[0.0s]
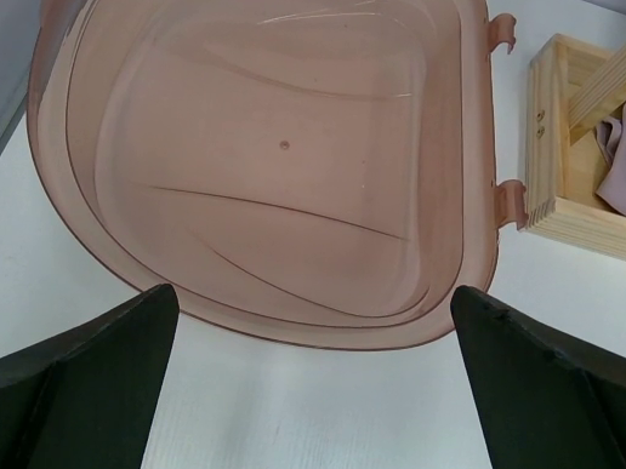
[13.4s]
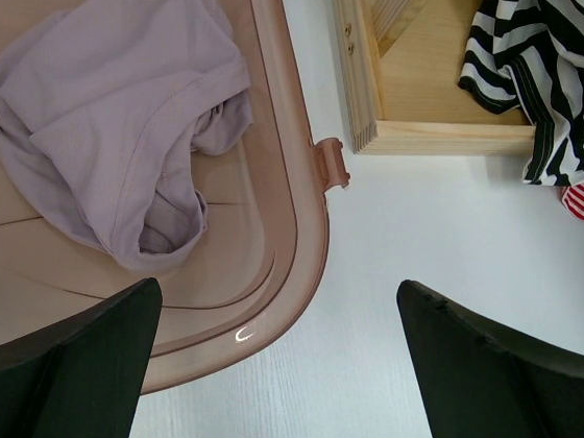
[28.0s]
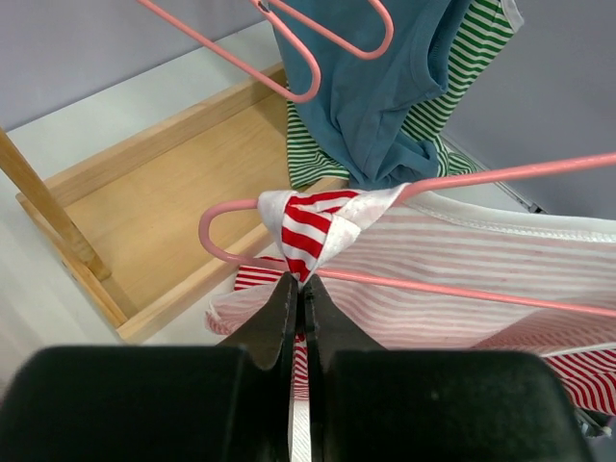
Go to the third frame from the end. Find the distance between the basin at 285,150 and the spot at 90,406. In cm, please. 38.5 cm.
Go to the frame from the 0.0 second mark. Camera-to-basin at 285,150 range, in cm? 46.3 cm.
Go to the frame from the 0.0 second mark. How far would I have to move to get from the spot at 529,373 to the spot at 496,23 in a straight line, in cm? 40.7 cm.
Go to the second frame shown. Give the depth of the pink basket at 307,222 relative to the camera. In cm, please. 30.1 cm.
